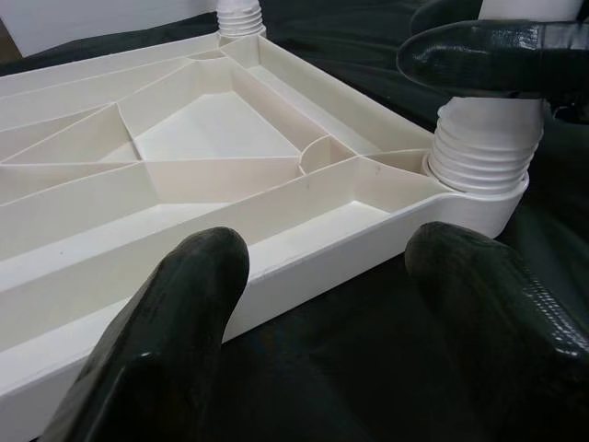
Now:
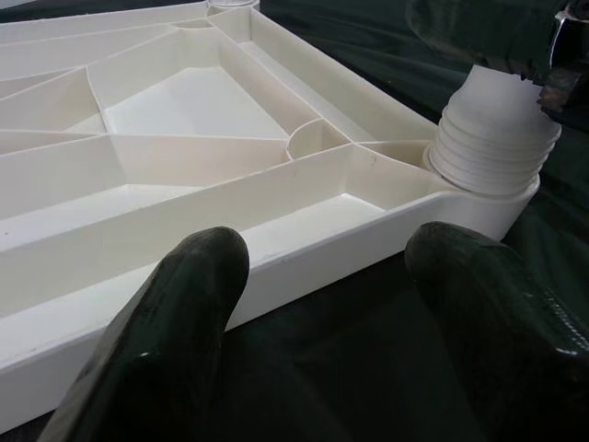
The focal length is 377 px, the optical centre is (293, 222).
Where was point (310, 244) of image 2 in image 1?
[325, 246]
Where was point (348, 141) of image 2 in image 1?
[354, 154]
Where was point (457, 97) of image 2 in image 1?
[449, 107]
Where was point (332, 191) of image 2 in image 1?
[343, 200]
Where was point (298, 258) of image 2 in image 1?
[315, 258]
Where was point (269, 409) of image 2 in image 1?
[297, 392]
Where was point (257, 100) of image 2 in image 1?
[269, 121]
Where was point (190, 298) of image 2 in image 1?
on the gripper
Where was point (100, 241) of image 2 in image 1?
[144, 254]
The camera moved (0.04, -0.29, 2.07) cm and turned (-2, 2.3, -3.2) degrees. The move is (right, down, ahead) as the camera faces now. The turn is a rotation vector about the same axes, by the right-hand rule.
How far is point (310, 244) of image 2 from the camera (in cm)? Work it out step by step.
Match in image 1: (325, 246)
Lens distortion: small
With the camera's turn undone = (325, 246) rotated by (2, -2.3, 3.2) degrees = (309, 234)
Shift in y = 234 − 244 = -10 px
Pixels from centre = 234 − 222 = 12 px
Depth = (focal length × move down − pixels from centre × move ahead) / shift = (377 × (-0.29) − 12 × 2.07) / (-10) = (-109.33 − 24.84) / (-10) = -134.17 / (-10) = 13.4 cm
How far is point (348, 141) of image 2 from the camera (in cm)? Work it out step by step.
Match in image 1: (354, 154)
Lens distortion: small
With the camera's turn undone = (354, 154) rotated by (2, -2.3, 3.2) degrees = (343, 144)
Shift in x = 343 − 348 = -5 px, too small to triangulate
Depth by eye ≈ 18.8 cm
